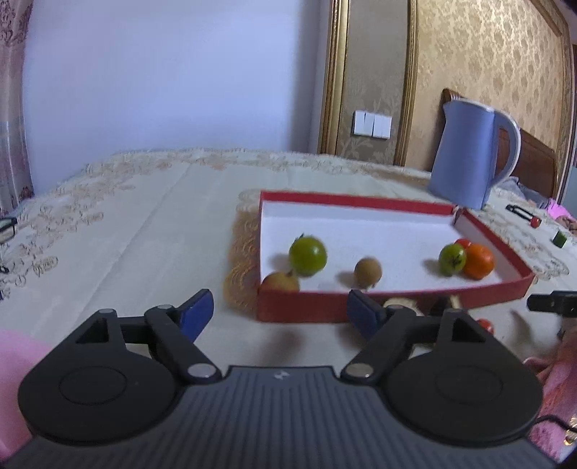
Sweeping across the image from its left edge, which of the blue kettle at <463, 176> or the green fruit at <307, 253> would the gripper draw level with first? the green fruit
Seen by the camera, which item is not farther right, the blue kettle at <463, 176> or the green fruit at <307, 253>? the green fruit
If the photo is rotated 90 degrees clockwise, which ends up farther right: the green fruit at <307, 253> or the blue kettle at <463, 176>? the blue kettle
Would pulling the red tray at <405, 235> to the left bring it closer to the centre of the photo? yes
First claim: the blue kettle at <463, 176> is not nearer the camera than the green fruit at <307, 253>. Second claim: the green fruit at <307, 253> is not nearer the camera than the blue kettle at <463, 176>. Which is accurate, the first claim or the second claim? the first claim
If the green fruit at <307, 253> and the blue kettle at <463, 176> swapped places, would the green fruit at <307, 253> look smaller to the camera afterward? yes
